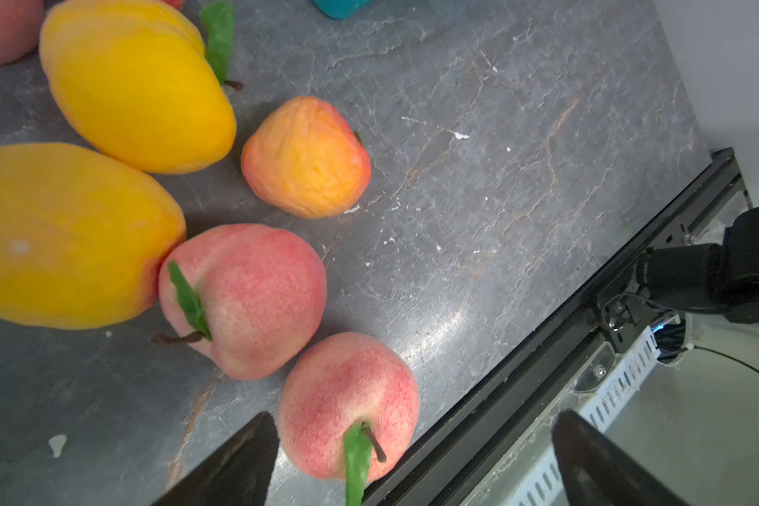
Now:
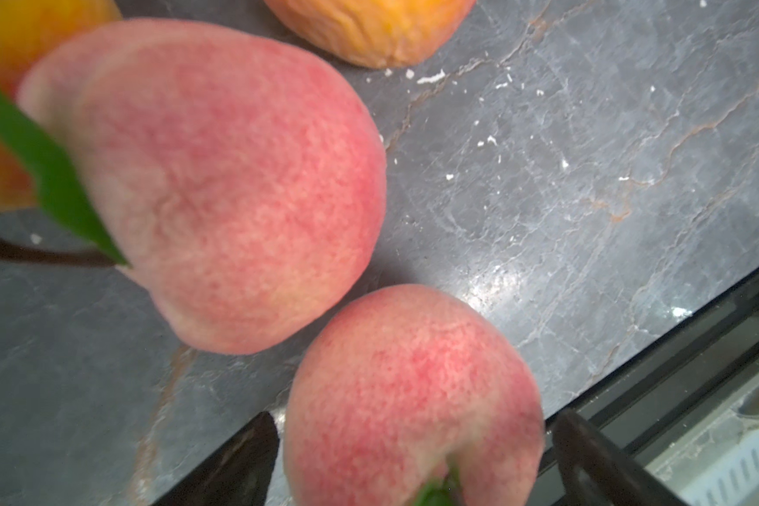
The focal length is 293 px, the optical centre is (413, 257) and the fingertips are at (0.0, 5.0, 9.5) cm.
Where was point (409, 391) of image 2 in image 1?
[341, 381]
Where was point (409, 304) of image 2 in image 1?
[340, 342]
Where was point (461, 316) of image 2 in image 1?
[368, 345]
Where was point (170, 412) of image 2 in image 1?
[192, 437]
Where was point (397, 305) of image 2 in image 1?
[335, 344]
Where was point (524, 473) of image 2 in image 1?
[404, 419]
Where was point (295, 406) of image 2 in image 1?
[285, 400]
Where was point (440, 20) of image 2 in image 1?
[356, 187]
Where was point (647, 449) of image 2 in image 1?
[519, 423]
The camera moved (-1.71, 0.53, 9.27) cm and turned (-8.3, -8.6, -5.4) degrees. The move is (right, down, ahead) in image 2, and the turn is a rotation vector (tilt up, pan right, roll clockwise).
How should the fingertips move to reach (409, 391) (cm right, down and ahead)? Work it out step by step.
In image 1: (341, 381)
Lens distortion: small, but non-square pixels can throw off triangulation
Depth by eye ~ 6.7 cm
Right of the camera ~ -0.1 cm
Down from the camera ~ 2.8 cm
Offset = (right, down, depth) - fingertips = (-0.1, 2.8, 6.7) - (0.0, 5.0, 9.5) = (-0.1, -2.2, -2.8) cm
Between the fingers? no
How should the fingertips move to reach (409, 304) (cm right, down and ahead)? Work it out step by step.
In image 1: (340, 342)
Lens distortion: small
With the camera's turn undone = (340, 342) rotated by (8.3, 8.6, 5.4) degrees = (382, 291)
Shift in x = 382 - 409 = -27 px
Pixels from centre = 382 - 413 = -31 px
Depth = (focal length * move right - pixels from centre * move ahead) / shift = (293 * (-1.71) - (-31) * 9.27) / (-27) = (-501.03 - (-287.37)) / (-27) = -213.66 / (-27) = 7.9 cm
Right of the camera = (x - centre x) * depth / focal length = (409 - 413) * 7.9 / 293 = -0.1 cm
Down from the camera = (y - centre y) * depth / focal length = (304 - 257) * 7.9 / 293 = 1.3 cm
Offset = (right, down, depth) - fingertips = (-0.1, 1.3, 7.9) - (0.0, 5.0, 9.5) = (-0.1, -3.7, -1.6) cm
Between the fingers? no
